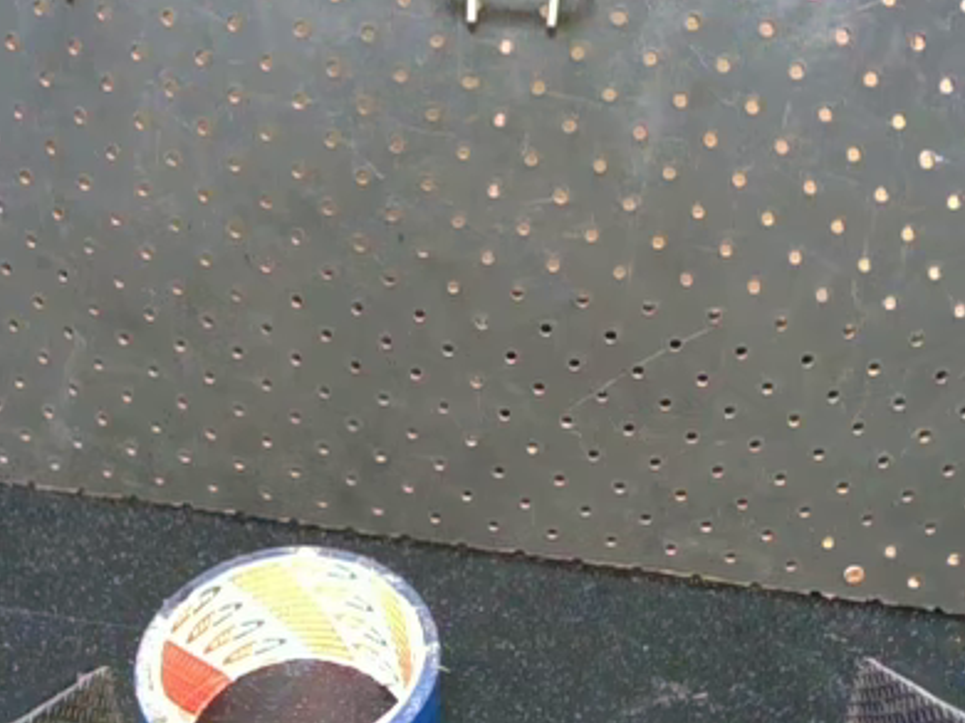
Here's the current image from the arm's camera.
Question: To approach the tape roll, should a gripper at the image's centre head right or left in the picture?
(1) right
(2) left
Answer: 2

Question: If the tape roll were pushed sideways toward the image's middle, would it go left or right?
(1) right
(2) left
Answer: 1

